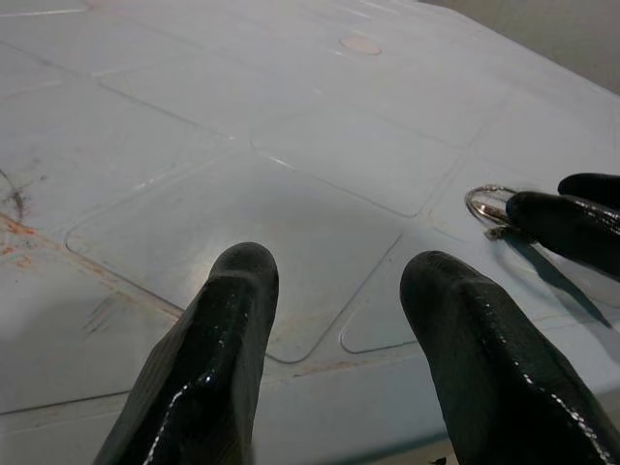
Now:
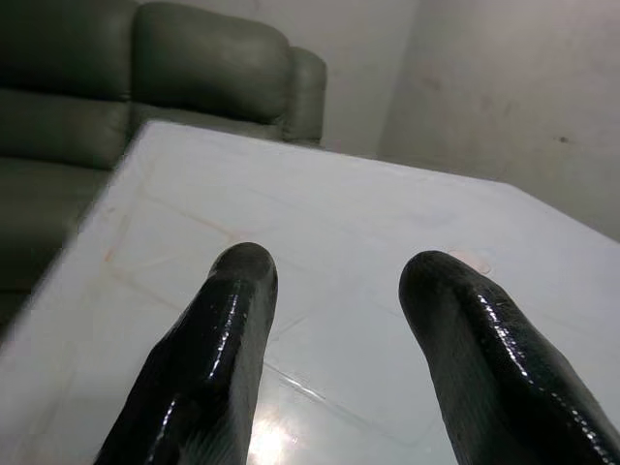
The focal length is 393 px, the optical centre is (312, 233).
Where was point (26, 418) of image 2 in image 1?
out of view
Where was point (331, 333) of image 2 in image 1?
[186, 72]
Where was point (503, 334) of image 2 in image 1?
on the gripper
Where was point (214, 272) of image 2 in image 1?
on the gripper
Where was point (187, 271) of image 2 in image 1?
[36, 23]
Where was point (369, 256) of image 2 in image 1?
[256, 34]
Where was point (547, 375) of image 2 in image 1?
on the gripper
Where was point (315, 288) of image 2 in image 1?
[183, 46]
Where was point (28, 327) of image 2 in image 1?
out of view
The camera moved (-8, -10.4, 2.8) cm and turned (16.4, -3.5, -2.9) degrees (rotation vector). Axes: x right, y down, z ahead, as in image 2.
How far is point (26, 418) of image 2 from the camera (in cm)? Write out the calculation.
Same point in image 1: out of view, so can't triangulate
Depth ~ 17.1 cm
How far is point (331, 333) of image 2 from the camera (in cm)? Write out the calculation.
Same point in image 1: (186, 72)
Lens distortion: small
Corrected for the turn = (186, 72) rotated by (-16.4, 3.5, 2.9) degrees = (225, 189)
Parallax in y = 189 - 333 = -144 px
Pixels from centre = 189 - 233 = -44 px
Depth = (focal length * move down - pixels from centre * move ahead) / parallax = (393 * (-10.4) - (-44) * 2.8) / (-144) = (-4087.2 - (-123.2)) / (-144) = -3964 / (-144) = 27.5 cm
